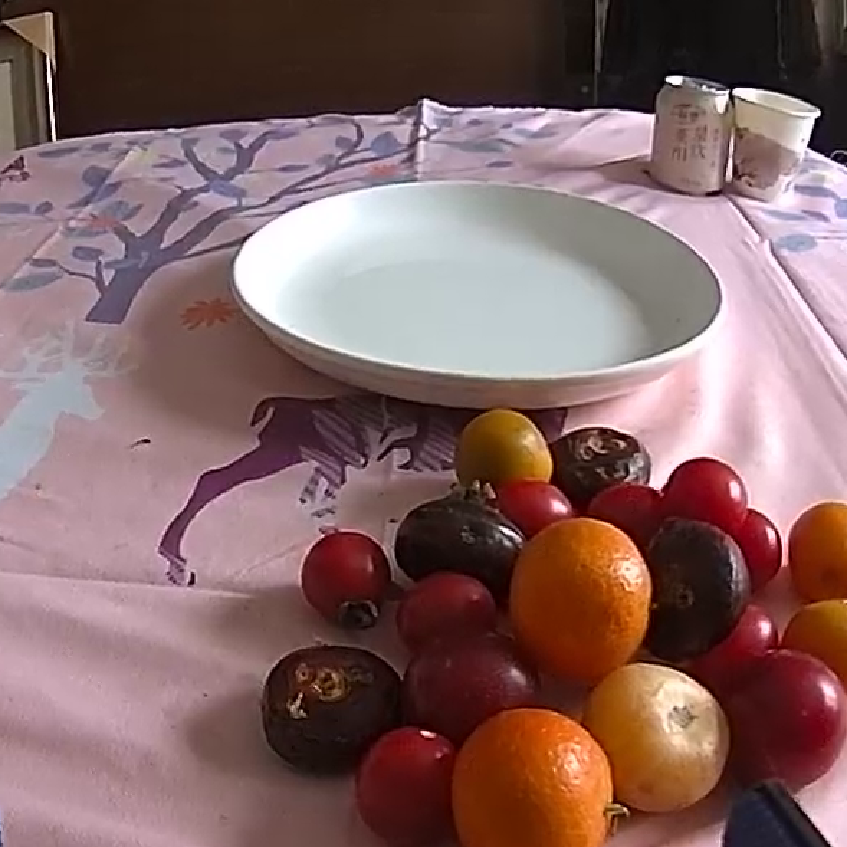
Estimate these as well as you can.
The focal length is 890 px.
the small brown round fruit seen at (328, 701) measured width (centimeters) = 4.0
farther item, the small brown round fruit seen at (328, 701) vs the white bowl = white bowl
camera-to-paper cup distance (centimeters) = 59.2
